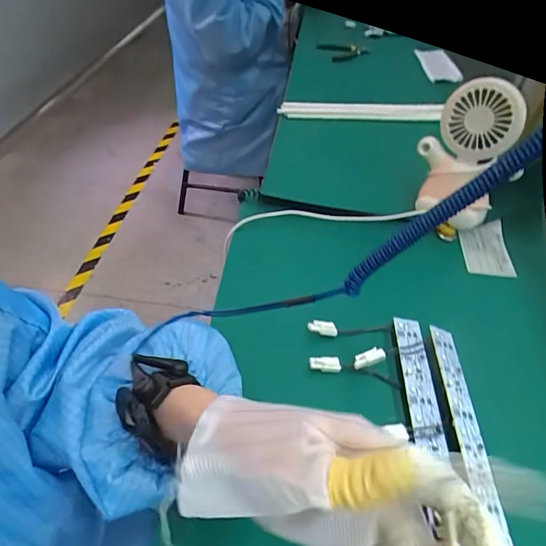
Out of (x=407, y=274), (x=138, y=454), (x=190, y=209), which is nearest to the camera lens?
(x=138, y=454)

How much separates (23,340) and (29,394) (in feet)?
0.123

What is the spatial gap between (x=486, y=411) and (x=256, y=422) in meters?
0.367

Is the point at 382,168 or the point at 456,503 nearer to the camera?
the point at 456,503

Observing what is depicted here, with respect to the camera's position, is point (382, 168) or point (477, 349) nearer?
point (477, 349)

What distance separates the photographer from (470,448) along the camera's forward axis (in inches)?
12.04

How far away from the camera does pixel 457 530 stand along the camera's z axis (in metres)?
0.159

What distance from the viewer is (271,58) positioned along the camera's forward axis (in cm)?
160.1

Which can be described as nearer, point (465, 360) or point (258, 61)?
point (465, 360)

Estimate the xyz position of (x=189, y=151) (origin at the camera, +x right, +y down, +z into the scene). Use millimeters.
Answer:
(-341, -496, 1707)

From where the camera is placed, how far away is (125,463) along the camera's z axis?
10.18 inches

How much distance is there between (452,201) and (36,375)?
11.54 inches

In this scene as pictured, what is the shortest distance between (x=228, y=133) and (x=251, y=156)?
16.2 centimetres

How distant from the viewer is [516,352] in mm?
465

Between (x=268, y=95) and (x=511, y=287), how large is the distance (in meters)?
1.313

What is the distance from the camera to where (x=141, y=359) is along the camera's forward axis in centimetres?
28.0

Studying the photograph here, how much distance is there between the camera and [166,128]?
8.656 ft

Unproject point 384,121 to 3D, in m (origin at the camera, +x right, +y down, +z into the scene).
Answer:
(0.215, -0.292, 0.811)

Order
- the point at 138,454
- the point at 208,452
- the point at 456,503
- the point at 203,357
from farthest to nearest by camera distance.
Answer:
the point at 203,357, the point at 138,454, the point at 208,452, the point at 456,503

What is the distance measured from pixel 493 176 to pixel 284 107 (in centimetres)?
64.1

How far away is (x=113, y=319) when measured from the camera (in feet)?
1.161

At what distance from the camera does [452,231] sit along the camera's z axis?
0.504 metres

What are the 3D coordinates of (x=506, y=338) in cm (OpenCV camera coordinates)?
(25.8, 7.2, 47.0)
